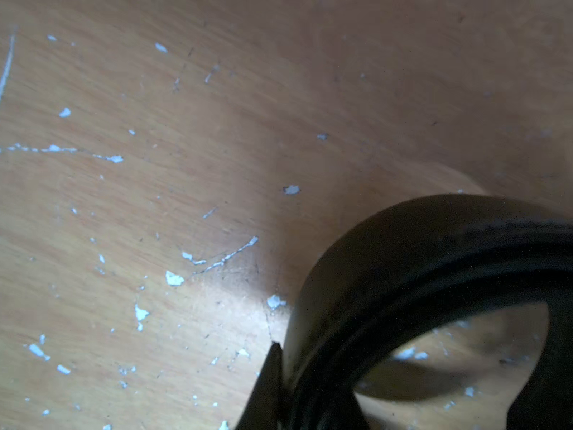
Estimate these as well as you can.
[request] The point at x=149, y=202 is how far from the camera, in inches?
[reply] 4.3 inches
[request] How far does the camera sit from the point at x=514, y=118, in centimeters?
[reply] 9.9 centimeters
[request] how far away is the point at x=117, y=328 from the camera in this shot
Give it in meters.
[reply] 0.124 meters
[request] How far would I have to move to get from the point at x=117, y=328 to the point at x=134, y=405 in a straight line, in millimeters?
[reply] 47 millimeters
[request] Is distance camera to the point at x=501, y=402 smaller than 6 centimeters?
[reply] No
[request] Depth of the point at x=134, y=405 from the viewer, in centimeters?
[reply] 13.5 centimeters
